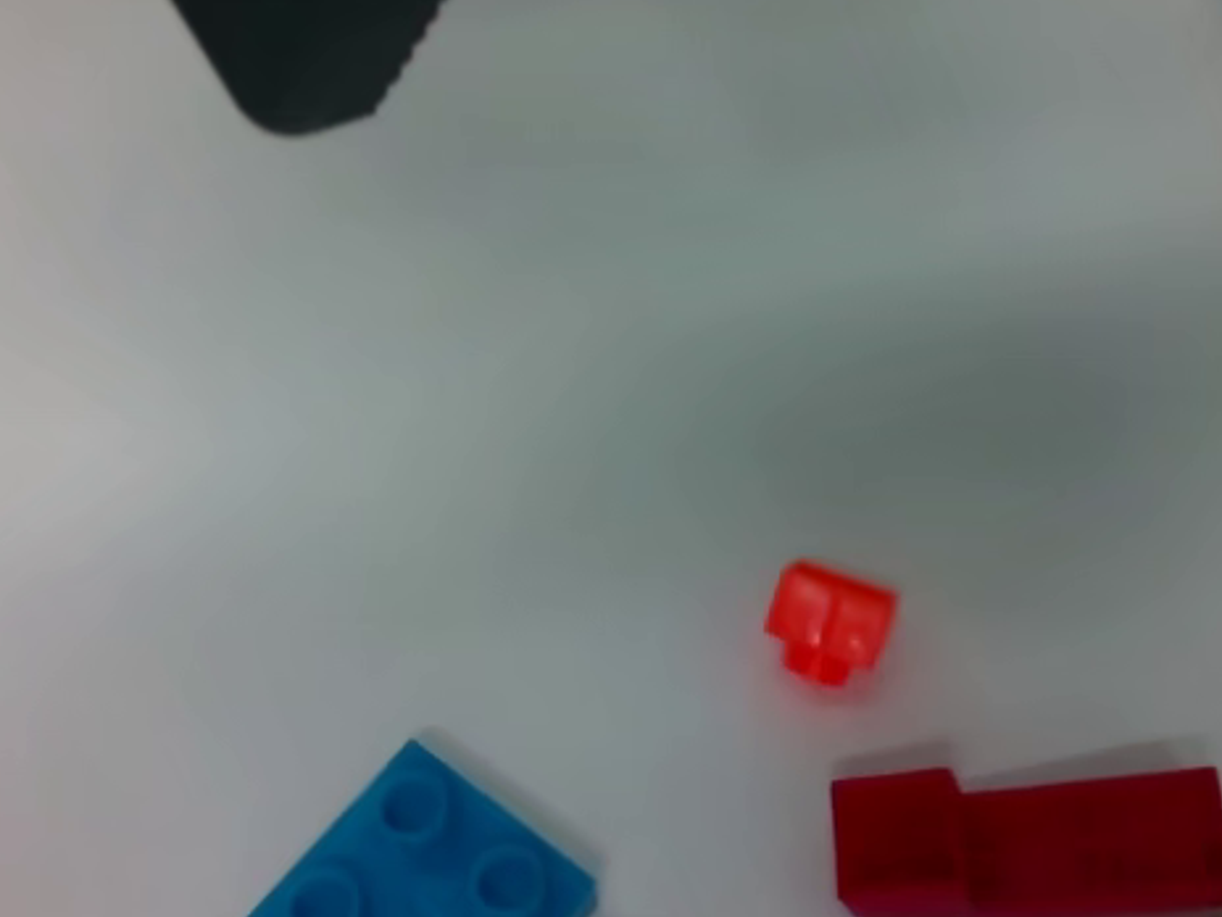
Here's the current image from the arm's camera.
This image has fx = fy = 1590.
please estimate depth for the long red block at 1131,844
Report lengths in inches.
7.9 in
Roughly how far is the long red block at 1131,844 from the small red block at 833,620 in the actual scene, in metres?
0.046 m
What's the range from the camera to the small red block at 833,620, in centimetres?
21.5 cm
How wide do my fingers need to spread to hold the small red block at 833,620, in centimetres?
1.6 cm
